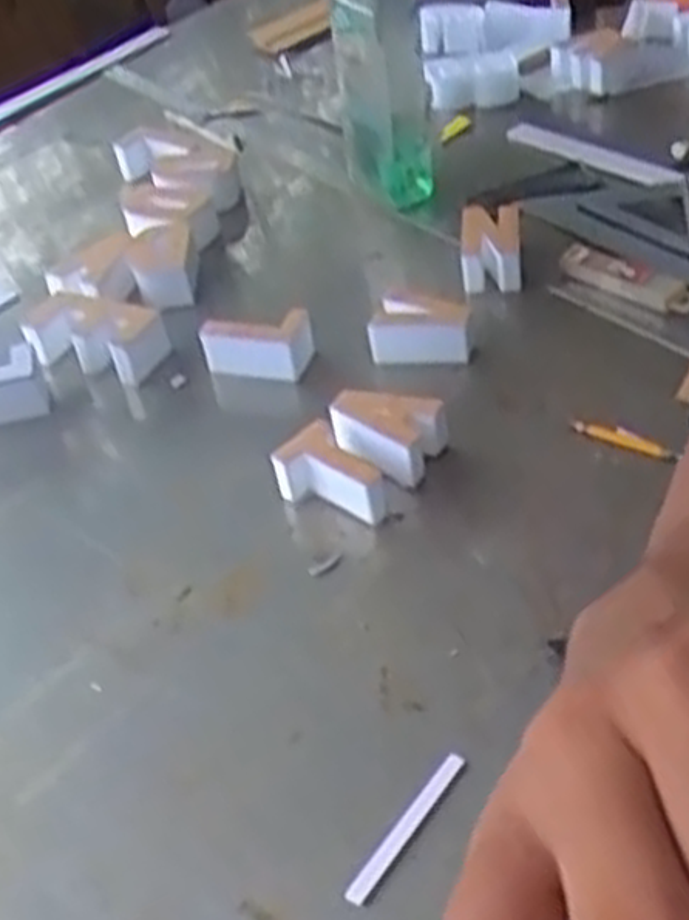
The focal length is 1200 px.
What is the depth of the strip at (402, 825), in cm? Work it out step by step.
Edge pixels: (458, 753), (351, 905)
Real size ≈ 11.0 cm
Apparent size = √((458 - 351)² + (905 - 753)²) = 186 px
Depth = focal length × real size / apparent size = 1200 × 11.0 / 186 = 71.0 cm
